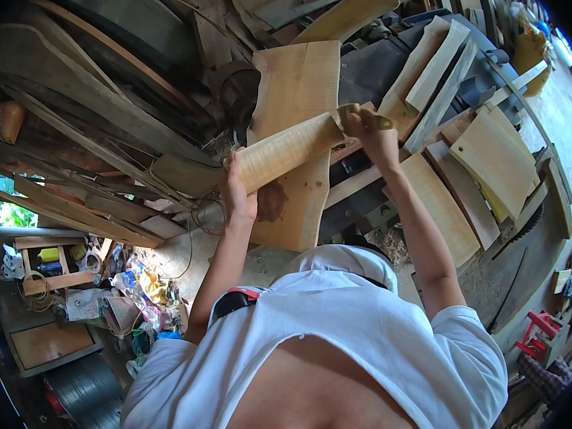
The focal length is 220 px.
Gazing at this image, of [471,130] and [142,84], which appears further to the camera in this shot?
[142,84]

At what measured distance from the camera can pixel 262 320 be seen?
19.5cm

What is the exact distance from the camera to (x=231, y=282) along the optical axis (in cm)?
35.6

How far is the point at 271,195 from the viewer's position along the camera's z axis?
20.61 inches

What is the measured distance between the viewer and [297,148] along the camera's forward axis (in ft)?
1.408

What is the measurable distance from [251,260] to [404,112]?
124.8 centimetres

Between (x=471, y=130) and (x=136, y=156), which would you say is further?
(x=136, y=156)

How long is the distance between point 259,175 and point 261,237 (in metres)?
0.183

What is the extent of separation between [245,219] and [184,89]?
1.405 metres

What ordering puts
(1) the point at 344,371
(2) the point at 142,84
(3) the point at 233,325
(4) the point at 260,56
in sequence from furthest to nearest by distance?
(2) the point at 142,84 → (4) the point at 260,56 → (3) the point at 233,325 → (1) the point at 344,371

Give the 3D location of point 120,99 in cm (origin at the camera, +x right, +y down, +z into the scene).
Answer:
(-76.4, -54.6, 70.4)

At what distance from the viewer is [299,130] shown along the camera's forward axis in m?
0.434

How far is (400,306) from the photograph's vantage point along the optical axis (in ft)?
0.569

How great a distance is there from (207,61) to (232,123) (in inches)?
19.36

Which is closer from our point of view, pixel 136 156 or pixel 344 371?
pixel 344 371

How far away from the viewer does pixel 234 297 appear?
0.747 feet

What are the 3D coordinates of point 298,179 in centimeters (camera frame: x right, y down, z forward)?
(3.0, -8.1, 50.2)

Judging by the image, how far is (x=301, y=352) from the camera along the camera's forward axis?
177 millimetres

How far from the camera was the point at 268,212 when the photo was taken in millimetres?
521

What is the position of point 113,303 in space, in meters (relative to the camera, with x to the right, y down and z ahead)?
(-1.686, 0.879, 1.534)

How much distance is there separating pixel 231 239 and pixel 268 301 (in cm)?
16.9

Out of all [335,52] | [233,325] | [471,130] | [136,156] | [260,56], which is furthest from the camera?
[136,156]

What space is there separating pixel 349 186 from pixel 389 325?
1.210ft
